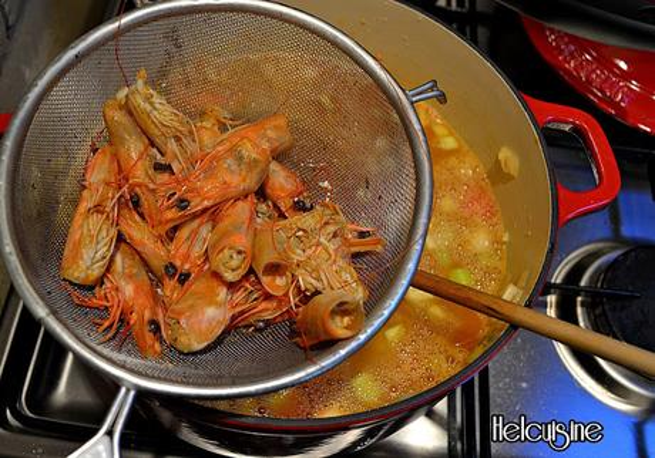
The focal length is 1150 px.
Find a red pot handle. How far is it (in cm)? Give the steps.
Position in the image: (597, 154)
Opposite edges: (563, 105), (598, 208)
Apparent size = sqrt((598 - 563)^2 + (208 - 105)^2) = 109 px
Physical size ≈ 6.1 cm
Depth = focal length * physical size / apparent size = 1150 * 6.1 / 109 = 64.4 cm
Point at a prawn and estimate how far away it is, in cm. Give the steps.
Position in the image: (93, 222)
Opposite edges: (80, 283), (108, 147)
Apparent size = sqrt((108 - 80)^2 + (283 - 147)^2) = 139 px
Physical size ≈ 7.4 cm
Depth = focal length * physical size / apparent size = 1150 * 7.4 / 139 = 61.2 cm
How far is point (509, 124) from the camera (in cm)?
69.2
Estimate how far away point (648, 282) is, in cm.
68.4
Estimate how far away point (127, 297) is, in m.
0.604
